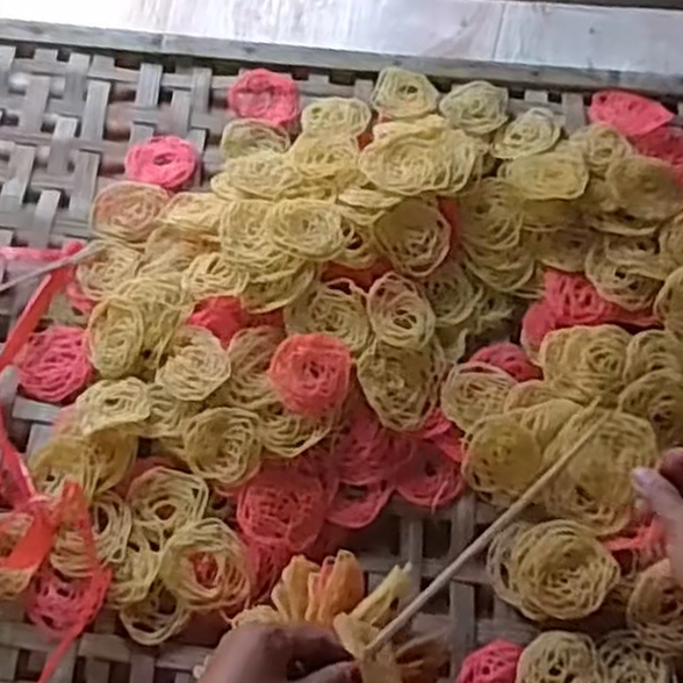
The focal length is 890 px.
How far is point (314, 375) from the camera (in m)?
0.701
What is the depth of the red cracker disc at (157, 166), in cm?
84.2
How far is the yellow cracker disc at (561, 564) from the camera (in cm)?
67.2
